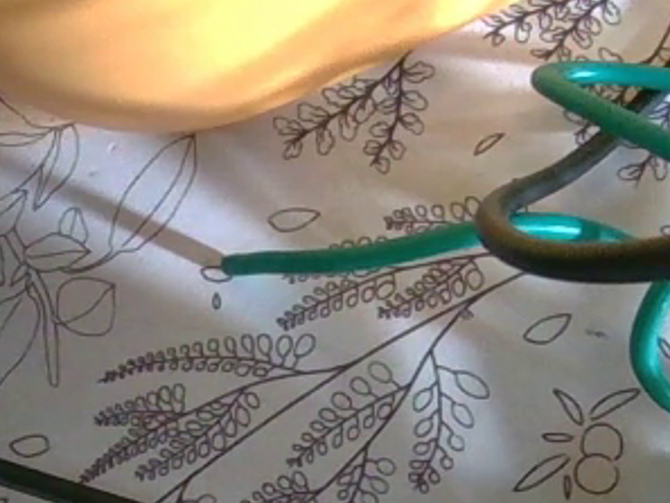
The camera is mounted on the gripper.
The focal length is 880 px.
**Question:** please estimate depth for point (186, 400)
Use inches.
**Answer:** 4.6 in or so.

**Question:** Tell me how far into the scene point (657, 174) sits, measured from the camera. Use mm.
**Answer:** Point (657, 174) sits about 124 mm away.

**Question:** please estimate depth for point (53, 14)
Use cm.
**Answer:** It's roughly 8.4 cm from the lens.

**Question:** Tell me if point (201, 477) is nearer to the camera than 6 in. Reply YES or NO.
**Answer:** YES

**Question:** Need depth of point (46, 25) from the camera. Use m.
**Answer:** About 0.086 m from the camera.

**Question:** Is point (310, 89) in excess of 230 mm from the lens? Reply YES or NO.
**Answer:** NO

